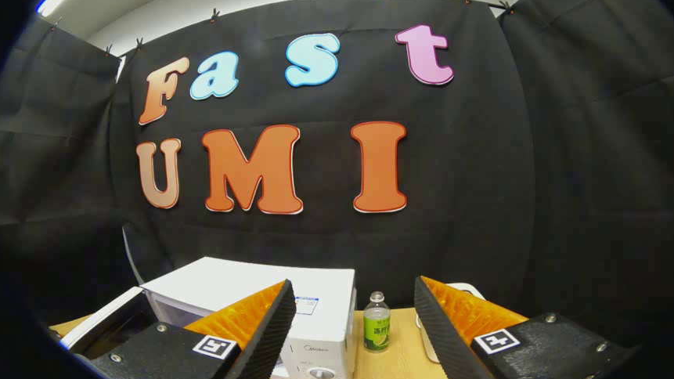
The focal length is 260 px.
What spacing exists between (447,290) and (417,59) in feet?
2.724

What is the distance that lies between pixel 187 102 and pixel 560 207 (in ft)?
4.541

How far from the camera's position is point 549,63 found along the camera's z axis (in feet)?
1.739

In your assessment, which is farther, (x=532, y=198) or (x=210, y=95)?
(x=210, y=95)

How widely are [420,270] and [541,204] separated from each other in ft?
1.615

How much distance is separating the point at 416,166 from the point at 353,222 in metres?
0.264

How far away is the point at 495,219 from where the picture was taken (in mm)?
687

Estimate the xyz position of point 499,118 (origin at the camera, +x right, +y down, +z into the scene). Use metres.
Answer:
(0.546, -0.262, 0.684)

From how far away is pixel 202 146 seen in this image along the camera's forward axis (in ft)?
2.544

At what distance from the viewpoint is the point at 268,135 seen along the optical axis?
743 millimetres

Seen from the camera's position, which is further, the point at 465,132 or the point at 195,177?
the point at 195,177

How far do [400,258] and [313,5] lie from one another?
3.552ft

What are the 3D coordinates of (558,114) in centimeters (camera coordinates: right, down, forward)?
(73.2, -26.3, 54.9)

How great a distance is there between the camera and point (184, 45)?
780mm

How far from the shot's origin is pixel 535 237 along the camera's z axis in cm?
66.4

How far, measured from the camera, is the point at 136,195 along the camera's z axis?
32.69 inches

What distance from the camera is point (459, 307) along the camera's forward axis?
103 mm

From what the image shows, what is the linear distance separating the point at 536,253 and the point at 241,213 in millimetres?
1023

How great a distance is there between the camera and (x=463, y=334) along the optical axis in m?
0.079

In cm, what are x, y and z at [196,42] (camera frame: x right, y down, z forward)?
(-62.4, -69.4, 77.4)
